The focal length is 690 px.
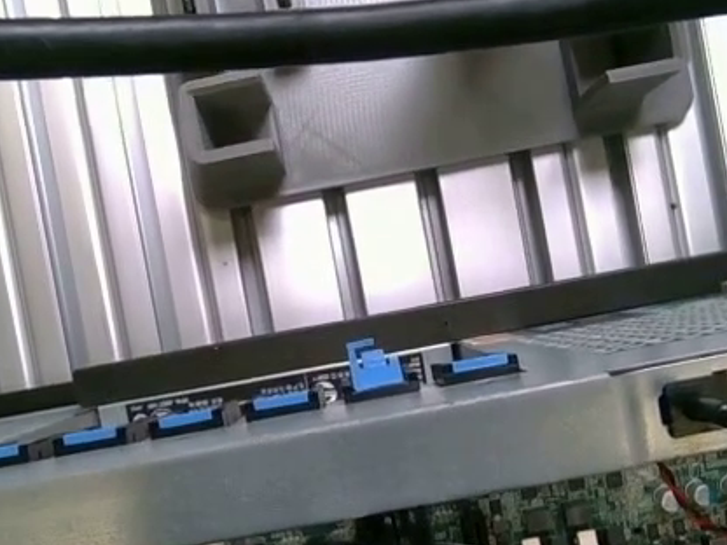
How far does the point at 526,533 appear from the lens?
0.850 ft

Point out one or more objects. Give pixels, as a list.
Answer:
- black cable (303, 27)

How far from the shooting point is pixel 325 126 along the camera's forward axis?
288 millimetres

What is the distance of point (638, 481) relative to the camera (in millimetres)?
265

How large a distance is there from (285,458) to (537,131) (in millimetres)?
215

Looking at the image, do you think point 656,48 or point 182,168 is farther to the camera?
point 182,168

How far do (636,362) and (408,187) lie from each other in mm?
180

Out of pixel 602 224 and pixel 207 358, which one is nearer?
pixel 207 358

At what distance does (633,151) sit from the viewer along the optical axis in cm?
29.6

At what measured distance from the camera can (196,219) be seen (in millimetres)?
289

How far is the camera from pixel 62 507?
11.3cm

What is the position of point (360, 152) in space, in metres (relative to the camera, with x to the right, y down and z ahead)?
(-0.001, -0.049, 0.288)

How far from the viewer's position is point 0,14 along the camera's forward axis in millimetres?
295

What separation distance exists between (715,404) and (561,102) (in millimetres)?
204

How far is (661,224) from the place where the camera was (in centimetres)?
29.3

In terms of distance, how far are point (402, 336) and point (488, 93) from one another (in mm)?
106

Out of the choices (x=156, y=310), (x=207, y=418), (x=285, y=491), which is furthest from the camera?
(x=156, y=310)

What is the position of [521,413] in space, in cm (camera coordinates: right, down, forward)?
(2.7, 2.4, 11.6)
